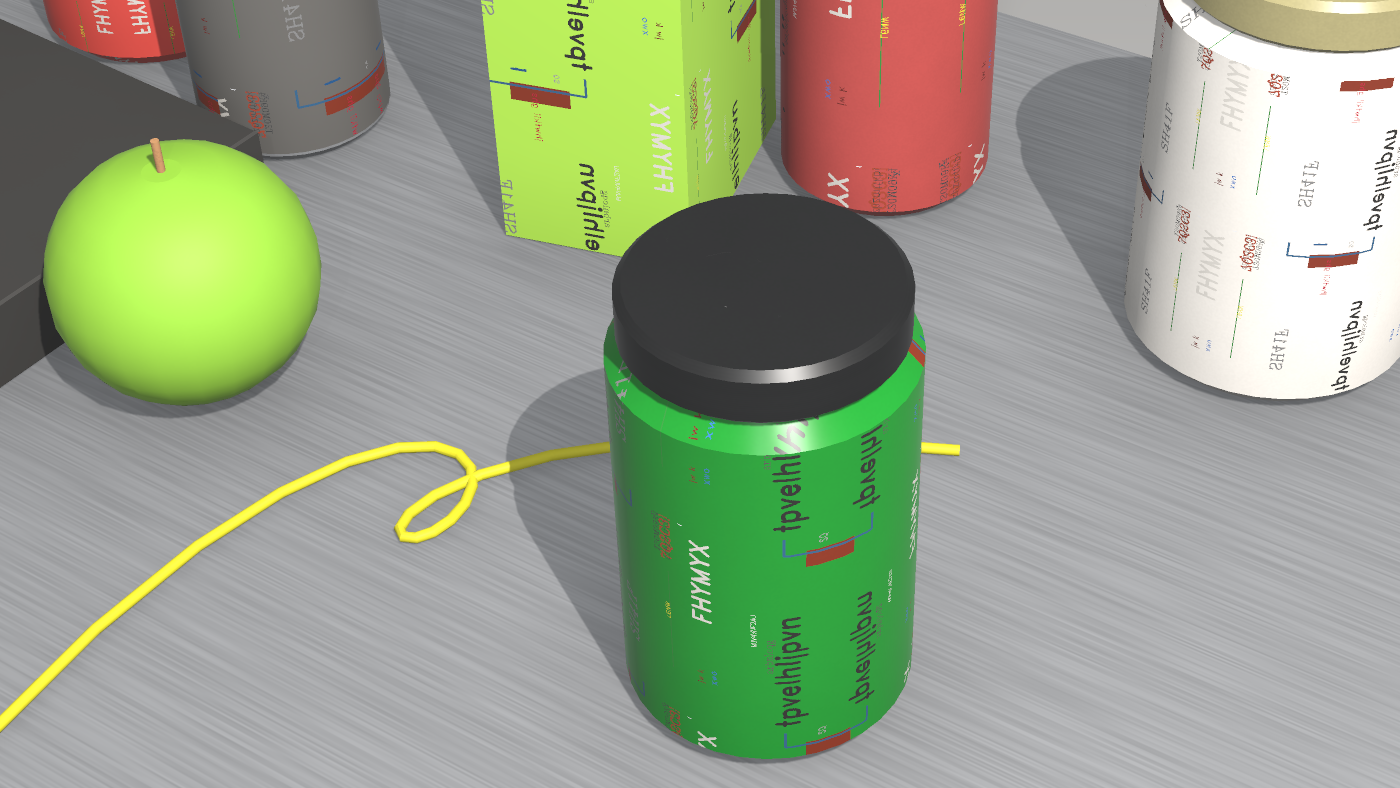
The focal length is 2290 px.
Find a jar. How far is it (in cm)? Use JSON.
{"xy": [766, 471], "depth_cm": 49.9}
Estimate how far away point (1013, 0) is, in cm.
253.1
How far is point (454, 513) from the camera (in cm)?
63.6
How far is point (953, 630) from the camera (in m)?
0.601
